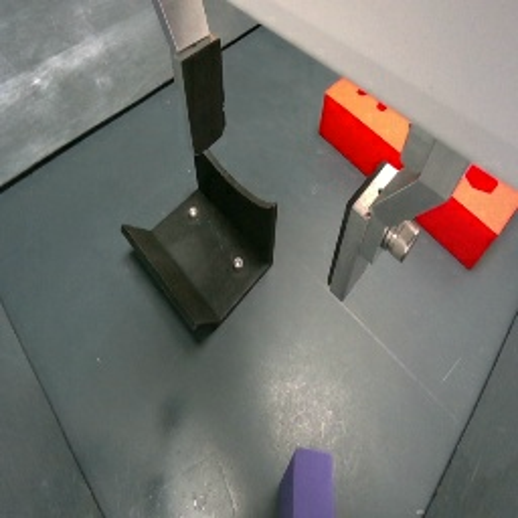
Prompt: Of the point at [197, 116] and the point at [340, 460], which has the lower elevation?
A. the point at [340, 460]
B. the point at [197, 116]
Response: A

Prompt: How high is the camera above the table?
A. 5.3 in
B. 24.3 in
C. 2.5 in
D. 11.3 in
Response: D

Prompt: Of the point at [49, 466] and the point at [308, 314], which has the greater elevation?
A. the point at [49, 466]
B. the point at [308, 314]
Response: A

